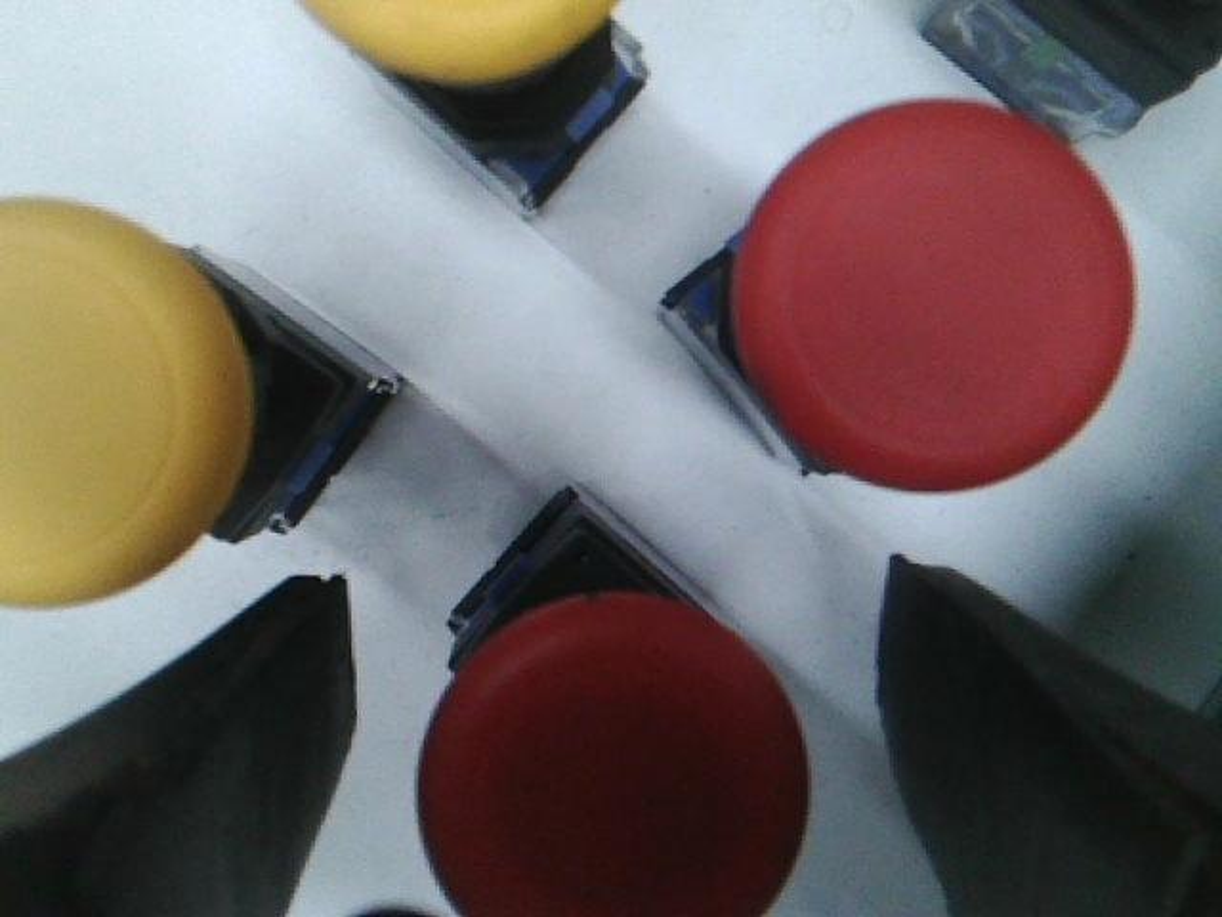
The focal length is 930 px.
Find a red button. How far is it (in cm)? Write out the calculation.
Position in the image: (936, 272)
Edge pixels: (734, 296), (1133, 296)
Apparent span = 1133 − 734 = 399 px
True span ≈ 3.8 cm
Depth = focal length × true span ÷ apparent span = 930 × 3.8 ÷ 399 = 8.9 cm
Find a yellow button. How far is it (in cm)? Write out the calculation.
Position in the image: (125, 367)
Edge pixels: (126, 222), (126, 585)
Apparent span = 585 − 222 = 363 px
True span ≈ 3.3 cm
Depth = focal length × true span ÷ apparent span = 930 × 3.3 ÷ 363 = 8.5 cm
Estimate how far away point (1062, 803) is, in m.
0.079
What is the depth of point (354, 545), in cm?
16.2
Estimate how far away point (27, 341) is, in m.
0.084
